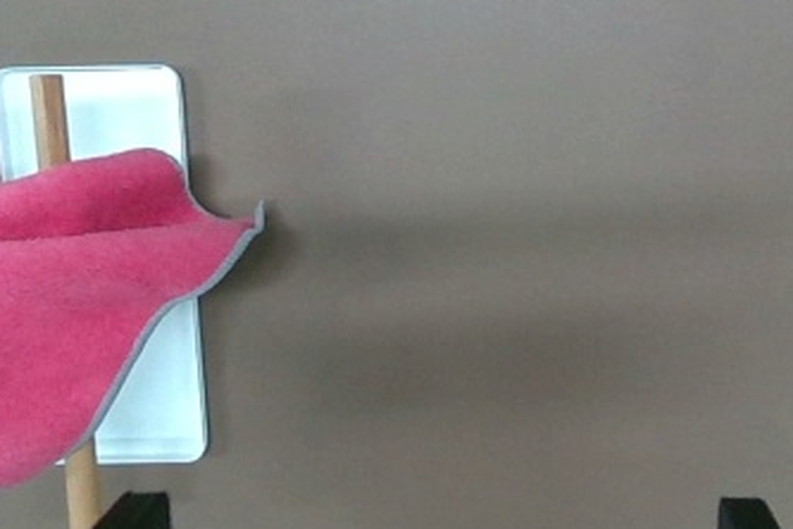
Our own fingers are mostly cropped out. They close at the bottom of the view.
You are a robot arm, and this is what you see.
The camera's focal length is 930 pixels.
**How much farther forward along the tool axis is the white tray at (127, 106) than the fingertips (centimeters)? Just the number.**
37.0

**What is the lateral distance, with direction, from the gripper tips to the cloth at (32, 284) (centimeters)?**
left: 19.0

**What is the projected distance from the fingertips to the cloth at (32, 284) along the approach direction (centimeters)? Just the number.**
22.1

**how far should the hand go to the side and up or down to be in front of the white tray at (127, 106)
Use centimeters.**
left: 20.8; up: 6.4

